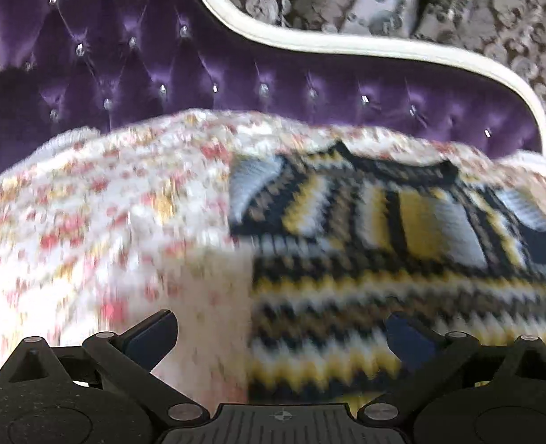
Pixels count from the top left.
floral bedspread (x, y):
<86, 231>
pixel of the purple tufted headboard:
<197, 71>
